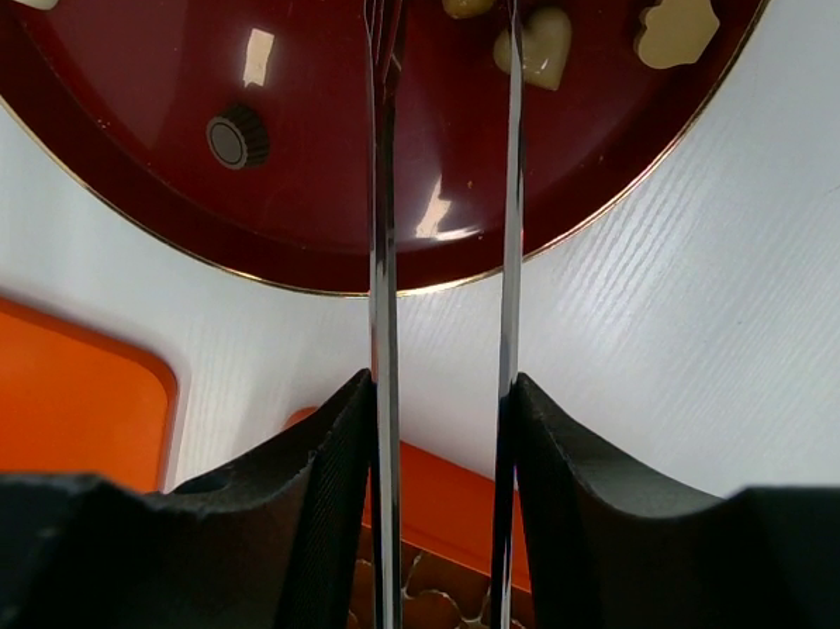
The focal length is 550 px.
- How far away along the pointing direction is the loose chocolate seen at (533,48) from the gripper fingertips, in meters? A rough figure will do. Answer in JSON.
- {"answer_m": 0.11}
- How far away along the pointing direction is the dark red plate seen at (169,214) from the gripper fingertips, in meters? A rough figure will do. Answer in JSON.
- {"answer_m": 0.10}
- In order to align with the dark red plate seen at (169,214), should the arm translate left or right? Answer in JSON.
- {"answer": "left"}
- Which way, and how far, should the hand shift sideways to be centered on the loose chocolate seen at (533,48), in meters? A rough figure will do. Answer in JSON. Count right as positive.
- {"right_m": 0.03}
